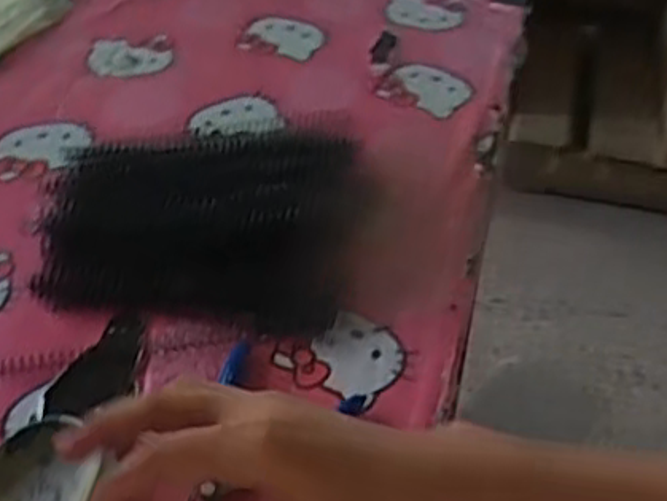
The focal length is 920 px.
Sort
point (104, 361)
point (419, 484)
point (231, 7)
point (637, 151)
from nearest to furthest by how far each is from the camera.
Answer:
1. point (419, 484)
2. point (104, 361)
3. point (231, 7)
4. point (637, 151)

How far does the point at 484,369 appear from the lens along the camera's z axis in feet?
5.468

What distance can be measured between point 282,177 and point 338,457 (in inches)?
13.66

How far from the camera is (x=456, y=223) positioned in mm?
685

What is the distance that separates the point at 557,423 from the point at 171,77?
115.9 centimetres

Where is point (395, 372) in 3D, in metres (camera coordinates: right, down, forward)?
(0.039, 0.077, 0.581)

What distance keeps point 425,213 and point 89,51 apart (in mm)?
359

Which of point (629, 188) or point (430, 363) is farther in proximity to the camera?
point (629, 188)

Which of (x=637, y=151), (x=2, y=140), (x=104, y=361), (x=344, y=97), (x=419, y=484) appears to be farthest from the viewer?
(x=637, y=151)

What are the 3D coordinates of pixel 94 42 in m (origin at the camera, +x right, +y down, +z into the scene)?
(-0.218, -0.191, 0.834)

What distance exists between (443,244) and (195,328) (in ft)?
0.621

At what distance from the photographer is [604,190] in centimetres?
207.2

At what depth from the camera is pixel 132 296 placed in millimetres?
600

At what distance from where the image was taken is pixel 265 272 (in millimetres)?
613

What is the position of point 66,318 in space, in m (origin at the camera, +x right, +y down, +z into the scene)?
(-0.176, 0.045, 0.591)

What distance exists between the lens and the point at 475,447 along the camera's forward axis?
35.4cm

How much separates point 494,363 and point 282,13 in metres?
0.928

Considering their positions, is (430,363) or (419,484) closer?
(419,484)

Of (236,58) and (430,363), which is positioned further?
(236,58)

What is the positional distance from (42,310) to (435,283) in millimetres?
265

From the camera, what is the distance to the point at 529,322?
1.815 m

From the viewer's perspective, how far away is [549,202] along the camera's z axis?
2.039 meters

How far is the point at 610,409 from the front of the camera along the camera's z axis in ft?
5.768
